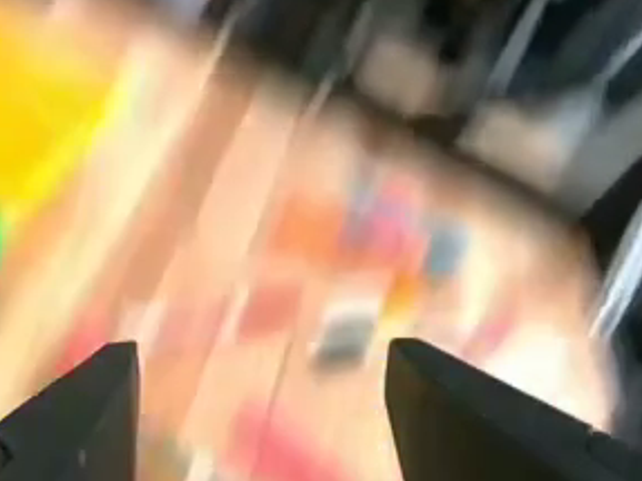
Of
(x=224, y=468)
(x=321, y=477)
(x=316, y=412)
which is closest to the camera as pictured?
(x=224, y=468)

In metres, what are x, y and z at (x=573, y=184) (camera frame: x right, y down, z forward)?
(0.250, -0.056, 0.781)

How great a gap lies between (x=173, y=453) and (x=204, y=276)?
13.6cm

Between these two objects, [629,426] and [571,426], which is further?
[629,426]

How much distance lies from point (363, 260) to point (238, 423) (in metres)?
0.21

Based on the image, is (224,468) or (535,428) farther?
(224,468)

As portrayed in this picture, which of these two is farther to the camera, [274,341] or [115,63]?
[115,63]

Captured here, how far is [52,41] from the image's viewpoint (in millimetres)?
569

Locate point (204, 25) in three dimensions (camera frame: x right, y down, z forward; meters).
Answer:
(-0.114, -0.208, 0.694)

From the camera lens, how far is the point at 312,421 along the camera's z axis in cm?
43.7

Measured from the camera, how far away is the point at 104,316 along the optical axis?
407 mm

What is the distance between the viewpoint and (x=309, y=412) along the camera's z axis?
440 mm

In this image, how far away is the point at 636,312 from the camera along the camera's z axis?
2.642ft

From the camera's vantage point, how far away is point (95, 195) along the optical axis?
47.1cm

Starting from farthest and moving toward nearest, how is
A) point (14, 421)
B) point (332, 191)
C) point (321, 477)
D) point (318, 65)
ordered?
point (318, 65), point (332, 191), point (321, 477), point (14, 421)

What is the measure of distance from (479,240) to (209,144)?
27.0cm

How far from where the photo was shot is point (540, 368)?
0.60 metres

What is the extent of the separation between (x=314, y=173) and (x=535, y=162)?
0.942 ft

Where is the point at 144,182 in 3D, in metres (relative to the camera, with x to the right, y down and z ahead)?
(-0.128, -0.042, 0.509)

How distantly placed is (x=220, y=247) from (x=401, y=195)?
231 millimetres

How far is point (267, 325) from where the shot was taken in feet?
1.55

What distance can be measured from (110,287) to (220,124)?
0.23 metres

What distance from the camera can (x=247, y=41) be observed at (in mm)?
711
